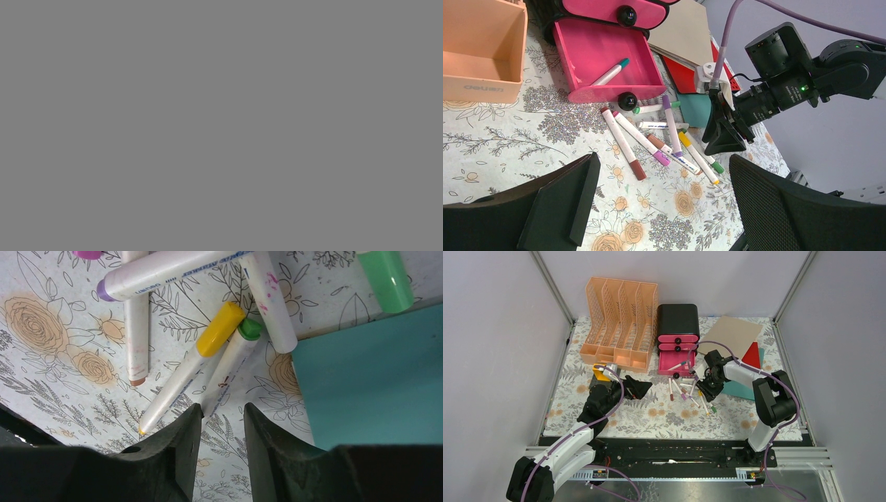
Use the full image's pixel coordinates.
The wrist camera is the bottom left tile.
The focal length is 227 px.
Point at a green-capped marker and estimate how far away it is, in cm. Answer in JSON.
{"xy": [230, 363], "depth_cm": 12.4}
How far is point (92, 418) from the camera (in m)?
0.19
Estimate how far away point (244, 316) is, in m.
0.11
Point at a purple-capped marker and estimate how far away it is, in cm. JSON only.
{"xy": [172, 269], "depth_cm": 8.9}
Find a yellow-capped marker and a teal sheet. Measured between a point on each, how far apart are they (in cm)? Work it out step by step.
Yellow-capped marker: at (219, 328), depth ≈ 11.4 cm
Teal sheet: at (376, 371), depth ≈ 12.1 cm
Gap in the image plane ≈ 8.7 cm
Depth gap = 12.1 − 11.4 = 0.7 cm
Distance = √(gap in the image plane² + depth gap²) = √(8.7² + 0.7²) = 8.7 cm
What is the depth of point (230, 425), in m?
0.17
